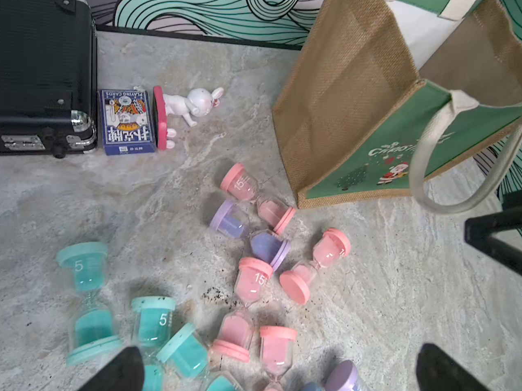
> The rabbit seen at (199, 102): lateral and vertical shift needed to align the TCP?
4.5 inches left, then 1.0 inches up.
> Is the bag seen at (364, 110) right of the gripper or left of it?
Right.
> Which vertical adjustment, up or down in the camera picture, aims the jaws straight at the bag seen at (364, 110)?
Up.
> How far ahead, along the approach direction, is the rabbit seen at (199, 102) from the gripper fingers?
13.8 inches.
